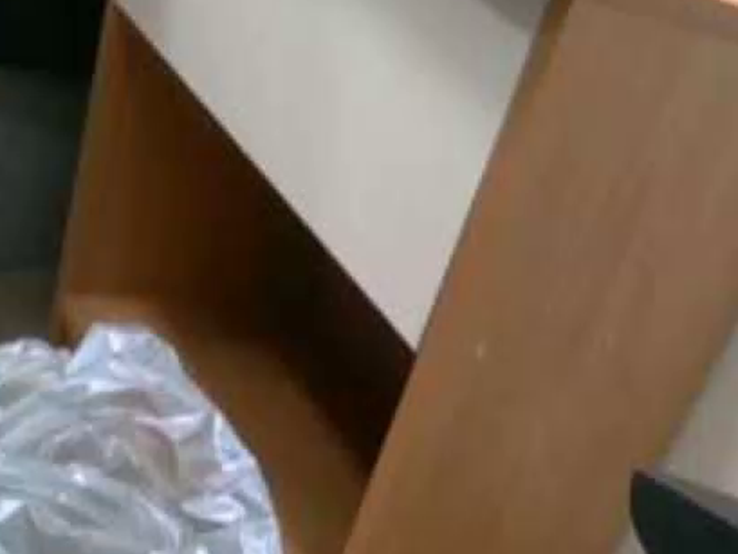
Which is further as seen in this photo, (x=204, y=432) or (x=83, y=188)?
(x=83, y=188)

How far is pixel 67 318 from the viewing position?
76.2 centimetres

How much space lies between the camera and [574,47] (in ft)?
1.38

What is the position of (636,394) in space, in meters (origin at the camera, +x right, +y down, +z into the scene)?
(0.177, 0.062, 0.630)

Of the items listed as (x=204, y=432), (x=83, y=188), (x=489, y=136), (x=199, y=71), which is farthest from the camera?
(x=83, y=188)

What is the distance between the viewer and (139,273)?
0.82m

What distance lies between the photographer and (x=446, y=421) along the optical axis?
0.49 m

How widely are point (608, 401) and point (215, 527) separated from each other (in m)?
0.39

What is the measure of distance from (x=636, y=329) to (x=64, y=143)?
542 millimetres

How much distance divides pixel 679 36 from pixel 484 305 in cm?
13.3

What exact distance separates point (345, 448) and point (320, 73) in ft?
1.08

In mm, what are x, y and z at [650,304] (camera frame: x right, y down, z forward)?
(170, 15, 581)

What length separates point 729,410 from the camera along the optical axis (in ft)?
2.23

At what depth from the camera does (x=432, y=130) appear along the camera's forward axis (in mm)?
458

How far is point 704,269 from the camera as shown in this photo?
1.995 ft

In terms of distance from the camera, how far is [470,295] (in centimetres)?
45.5

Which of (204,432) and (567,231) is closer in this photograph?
(204,432)

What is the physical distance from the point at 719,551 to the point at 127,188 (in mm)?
728

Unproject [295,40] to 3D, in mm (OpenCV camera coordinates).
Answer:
(-45, -101, 525)

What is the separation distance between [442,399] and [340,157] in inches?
4.54

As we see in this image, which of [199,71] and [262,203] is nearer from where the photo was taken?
[199,71]

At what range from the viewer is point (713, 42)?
0.49 meters

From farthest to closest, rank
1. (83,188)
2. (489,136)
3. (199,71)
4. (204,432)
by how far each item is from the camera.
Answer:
(83,188), (199,71), (489,136), (204,432)
